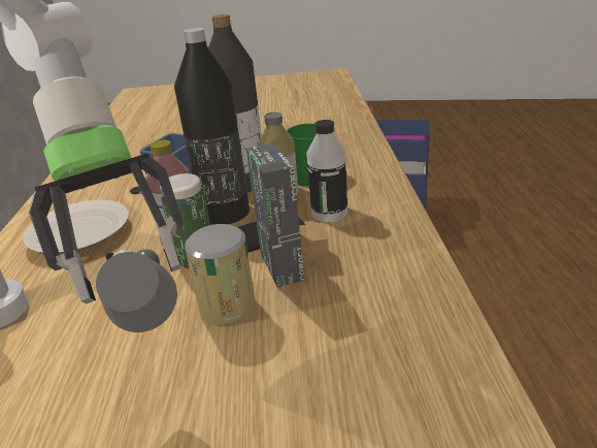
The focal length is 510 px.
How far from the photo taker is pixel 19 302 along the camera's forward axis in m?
0.69

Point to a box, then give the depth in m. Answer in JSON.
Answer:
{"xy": [276, 213], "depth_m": 0.653}

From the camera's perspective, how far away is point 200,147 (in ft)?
2.61

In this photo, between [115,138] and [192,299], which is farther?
[192,299]

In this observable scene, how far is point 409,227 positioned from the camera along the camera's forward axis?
81.5 cm

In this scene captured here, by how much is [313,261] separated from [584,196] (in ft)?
7.49

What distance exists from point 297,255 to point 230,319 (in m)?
0.12

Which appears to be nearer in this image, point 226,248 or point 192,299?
point 226,248

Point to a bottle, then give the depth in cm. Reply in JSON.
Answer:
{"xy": [327, 174], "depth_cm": 80.4}

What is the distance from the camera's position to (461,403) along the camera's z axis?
0.53 metres

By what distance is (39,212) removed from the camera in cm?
45.6

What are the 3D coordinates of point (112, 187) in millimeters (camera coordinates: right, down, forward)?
(-373, -74, 1029)

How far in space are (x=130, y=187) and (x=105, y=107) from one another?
55.4cm

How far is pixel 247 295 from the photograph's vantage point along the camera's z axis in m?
0.65

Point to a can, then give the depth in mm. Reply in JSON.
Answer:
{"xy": [221, 274], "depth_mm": 610}

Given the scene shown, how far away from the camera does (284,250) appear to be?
68.5cm

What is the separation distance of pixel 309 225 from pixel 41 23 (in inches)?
16.74

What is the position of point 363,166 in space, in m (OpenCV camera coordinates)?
(0.130, -0.115, 1.019)

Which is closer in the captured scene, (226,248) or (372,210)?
(226,248)

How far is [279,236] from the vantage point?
67.2 cm
